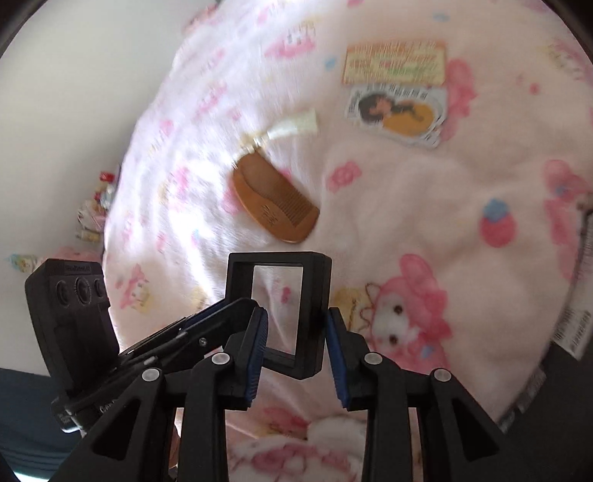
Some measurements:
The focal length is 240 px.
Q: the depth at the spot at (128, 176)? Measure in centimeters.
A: roughly 50.4 cm
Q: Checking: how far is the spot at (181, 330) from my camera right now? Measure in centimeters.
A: roughly 12.5 cm
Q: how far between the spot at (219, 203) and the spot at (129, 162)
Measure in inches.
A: roughly 20.4 in
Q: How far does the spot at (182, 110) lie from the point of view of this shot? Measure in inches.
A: roughly 15.0 in
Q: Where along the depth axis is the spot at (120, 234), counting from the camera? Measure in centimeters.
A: roughly 45.9 cm
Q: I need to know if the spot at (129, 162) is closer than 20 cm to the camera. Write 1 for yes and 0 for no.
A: 0
